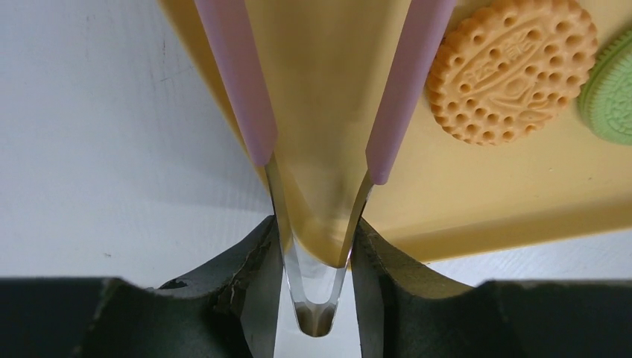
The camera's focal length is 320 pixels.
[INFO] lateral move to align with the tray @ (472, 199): right 7 cm
